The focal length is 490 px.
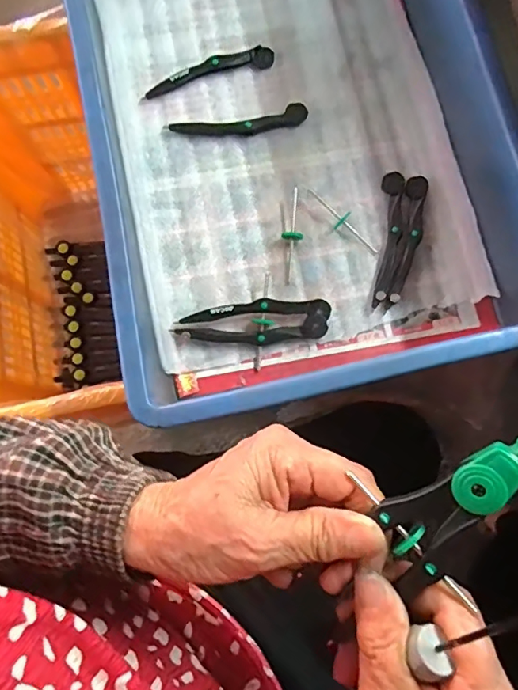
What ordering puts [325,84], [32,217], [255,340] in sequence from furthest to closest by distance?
[32,217] → [325,84] → [255,340]

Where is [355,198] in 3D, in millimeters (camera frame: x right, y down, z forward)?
(78, -119, 393)

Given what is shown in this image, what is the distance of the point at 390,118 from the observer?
0.409 meters

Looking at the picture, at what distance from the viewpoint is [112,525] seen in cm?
21.8

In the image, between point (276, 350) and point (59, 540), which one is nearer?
point (59, 540)

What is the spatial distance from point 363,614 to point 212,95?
395 millimetres

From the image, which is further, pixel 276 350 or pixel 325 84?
pixel 325 84

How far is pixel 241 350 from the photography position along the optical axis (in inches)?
14.57

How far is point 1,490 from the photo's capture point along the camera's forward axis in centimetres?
22.5

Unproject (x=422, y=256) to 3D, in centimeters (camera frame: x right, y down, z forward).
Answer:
(12.9, -7.0, 38.4)

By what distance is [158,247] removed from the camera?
15.10 inches

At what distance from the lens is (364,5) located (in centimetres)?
43.0

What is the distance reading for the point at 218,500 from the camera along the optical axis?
210 mm

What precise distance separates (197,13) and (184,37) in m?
0.027

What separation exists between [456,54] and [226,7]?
0.206m

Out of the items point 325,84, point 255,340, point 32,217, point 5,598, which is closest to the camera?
point 5,598

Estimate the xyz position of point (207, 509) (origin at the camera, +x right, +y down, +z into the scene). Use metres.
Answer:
(-0.022, 0.071, 0.209)

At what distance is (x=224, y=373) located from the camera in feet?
1.209

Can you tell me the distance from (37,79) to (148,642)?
50.0cm

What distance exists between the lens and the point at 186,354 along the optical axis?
1.213 ft

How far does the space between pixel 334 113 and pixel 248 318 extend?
0.636ft

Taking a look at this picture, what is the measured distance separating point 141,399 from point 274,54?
12.63 inches

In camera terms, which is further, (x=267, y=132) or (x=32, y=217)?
(x=32, y=217)
